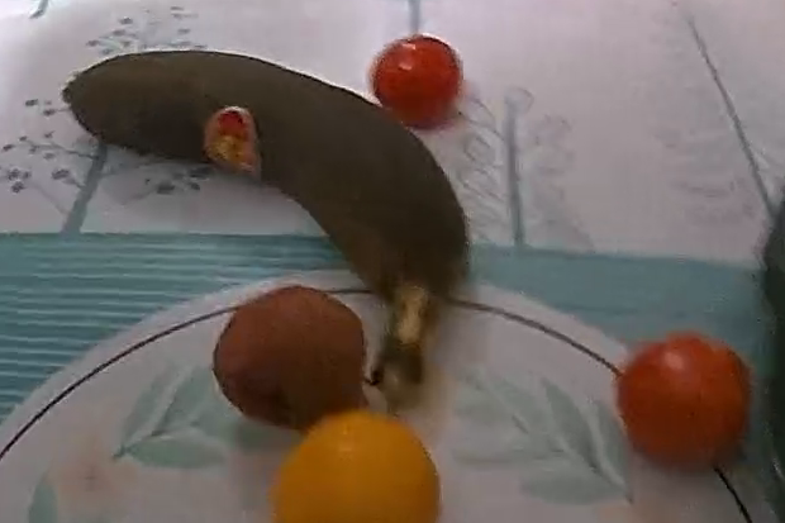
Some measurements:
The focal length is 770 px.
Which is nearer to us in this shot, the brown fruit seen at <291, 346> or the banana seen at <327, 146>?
brown fruit
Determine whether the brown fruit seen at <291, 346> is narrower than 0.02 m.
No
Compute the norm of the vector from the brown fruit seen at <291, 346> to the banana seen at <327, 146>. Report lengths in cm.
6.0
